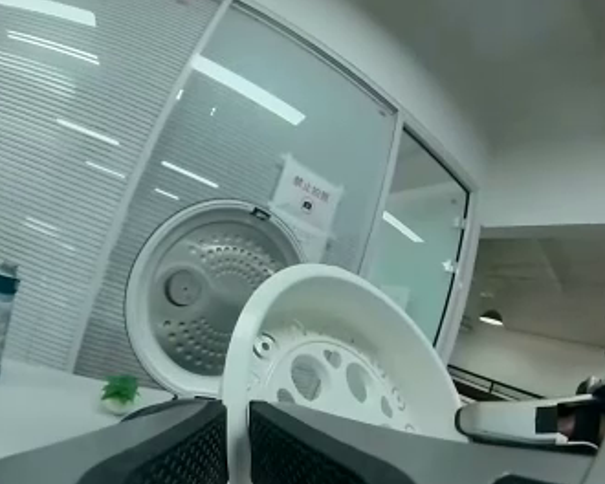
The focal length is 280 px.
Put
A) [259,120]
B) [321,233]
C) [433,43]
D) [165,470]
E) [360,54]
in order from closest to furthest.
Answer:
[165,470]
[259,120]
[321,233]
[360,54]
[433,43]

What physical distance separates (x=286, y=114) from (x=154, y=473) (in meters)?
1.344

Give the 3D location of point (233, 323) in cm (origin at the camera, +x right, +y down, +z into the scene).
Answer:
(-9.0, 11.1, 35.6)

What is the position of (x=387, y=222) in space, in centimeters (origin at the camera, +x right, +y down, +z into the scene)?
(50.1, -11.5, 166.3)

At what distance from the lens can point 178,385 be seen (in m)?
0.286

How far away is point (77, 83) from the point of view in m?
0.758

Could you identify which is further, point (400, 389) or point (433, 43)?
point (433, 43)

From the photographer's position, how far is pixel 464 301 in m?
1.937

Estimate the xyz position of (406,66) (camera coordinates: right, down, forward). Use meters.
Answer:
(0.719, -1.148, 1.719)

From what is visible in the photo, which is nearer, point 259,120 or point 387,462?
point 387,462

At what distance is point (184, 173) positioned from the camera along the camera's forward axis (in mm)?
976

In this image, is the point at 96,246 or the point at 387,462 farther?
the point at 96,246

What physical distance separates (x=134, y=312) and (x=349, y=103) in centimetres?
150.0

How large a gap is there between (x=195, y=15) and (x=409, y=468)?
1.531m

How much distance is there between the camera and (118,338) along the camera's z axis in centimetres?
81.6

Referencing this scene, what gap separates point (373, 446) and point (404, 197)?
1817 millimetres

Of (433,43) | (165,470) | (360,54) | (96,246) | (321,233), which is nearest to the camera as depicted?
(165,470)

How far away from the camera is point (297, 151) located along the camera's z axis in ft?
4.108

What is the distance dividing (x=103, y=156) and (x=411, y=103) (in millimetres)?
1761

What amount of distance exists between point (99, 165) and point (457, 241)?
2243mm

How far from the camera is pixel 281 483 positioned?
0.263 feet

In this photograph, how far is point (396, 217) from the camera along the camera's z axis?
171.0 cm

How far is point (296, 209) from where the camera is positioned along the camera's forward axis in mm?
1220
